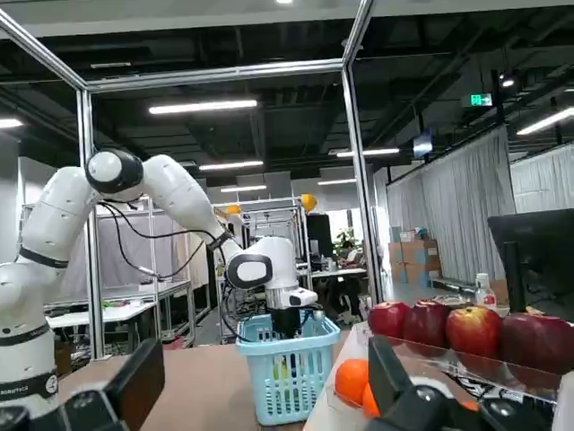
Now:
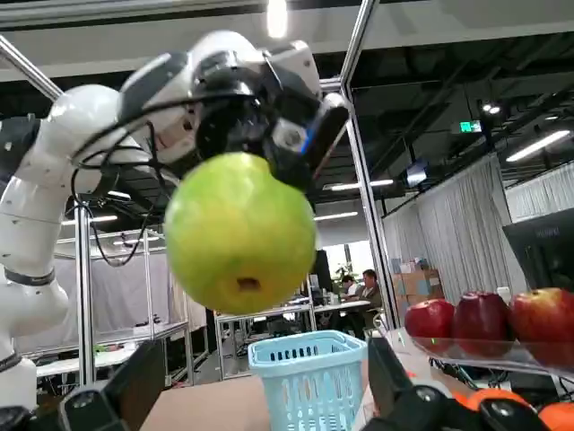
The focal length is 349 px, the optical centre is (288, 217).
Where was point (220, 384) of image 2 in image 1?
[216, 348]
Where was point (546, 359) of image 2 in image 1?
[470, 366]
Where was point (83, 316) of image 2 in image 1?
[93, 282]
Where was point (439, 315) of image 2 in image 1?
[396, 317]
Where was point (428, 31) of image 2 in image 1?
out of view
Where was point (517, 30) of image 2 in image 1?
out of view
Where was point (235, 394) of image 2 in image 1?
[228, 358]
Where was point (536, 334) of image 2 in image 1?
[463, 345]
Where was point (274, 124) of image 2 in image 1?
moved
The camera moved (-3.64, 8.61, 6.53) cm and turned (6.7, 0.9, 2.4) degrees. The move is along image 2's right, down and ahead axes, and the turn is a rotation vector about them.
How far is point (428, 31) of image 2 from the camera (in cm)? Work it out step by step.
Same point in image 1: out of view, so can't triangulate
Depth by eye ≈ 259.3 cm
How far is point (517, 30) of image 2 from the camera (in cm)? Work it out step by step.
Same point in image 1: out of view, so can't triangulate
Depth by eye ≈ 268.3 cm
